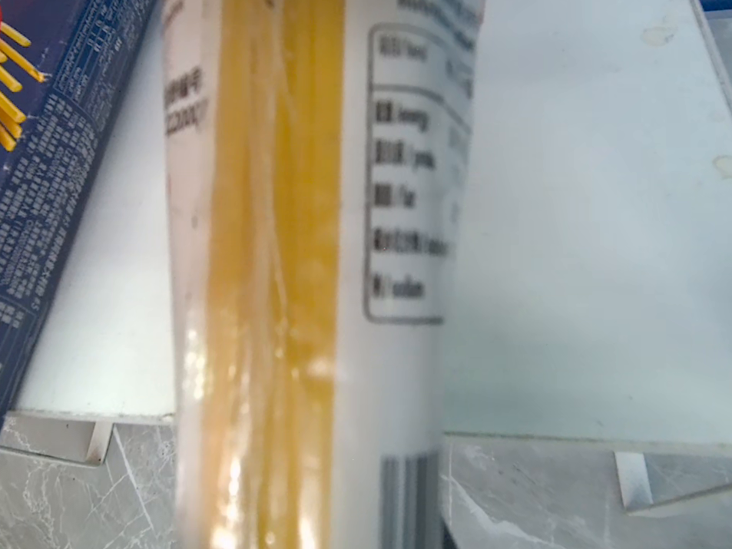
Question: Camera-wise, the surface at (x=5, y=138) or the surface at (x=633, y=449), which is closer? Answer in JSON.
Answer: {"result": "surface at (x=633, y=449)"}

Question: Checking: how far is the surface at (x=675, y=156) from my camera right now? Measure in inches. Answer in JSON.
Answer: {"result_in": 5.4}

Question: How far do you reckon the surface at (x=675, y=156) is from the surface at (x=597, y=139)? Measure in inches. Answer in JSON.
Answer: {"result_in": 0.7}

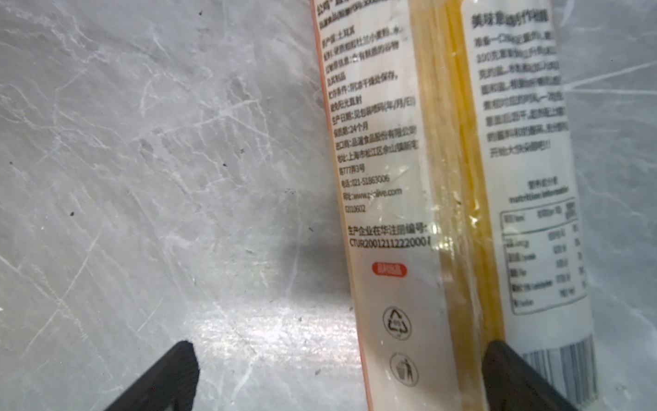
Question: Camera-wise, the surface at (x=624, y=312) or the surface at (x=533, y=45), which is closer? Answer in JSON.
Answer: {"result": "surface at (x=533, y=45)"}

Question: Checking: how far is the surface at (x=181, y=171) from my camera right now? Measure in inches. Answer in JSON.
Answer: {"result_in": 5.7}

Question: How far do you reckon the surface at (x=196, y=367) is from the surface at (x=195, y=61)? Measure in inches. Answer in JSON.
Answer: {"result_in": 4.5}

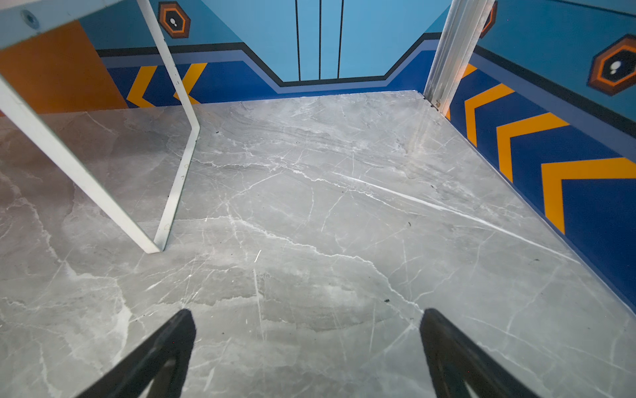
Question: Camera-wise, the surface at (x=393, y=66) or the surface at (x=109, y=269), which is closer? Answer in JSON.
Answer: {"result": "surface at (x=109, y=269)"}

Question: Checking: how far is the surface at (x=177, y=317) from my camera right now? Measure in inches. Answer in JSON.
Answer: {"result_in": 3.3}

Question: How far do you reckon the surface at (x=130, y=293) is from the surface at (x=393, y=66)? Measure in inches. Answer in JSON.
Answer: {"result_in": 19.1}

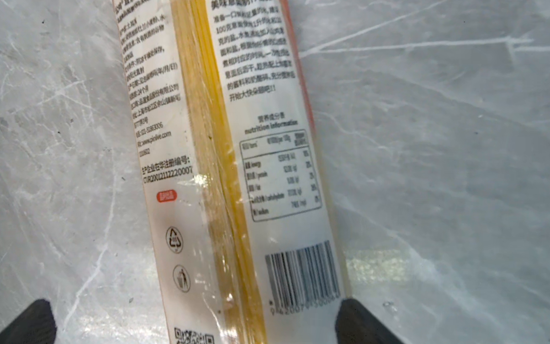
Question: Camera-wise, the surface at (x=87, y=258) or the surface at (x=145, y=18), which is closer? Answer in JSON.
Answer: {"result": "surface at (x=145, y=18)"}

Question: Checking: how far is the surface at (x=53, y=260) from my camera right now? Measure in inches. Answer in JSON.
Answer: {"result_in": 6.0}

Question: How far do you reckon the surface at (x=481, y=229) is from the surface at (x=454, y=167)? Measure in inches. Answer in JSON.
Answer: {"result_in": 1.0}

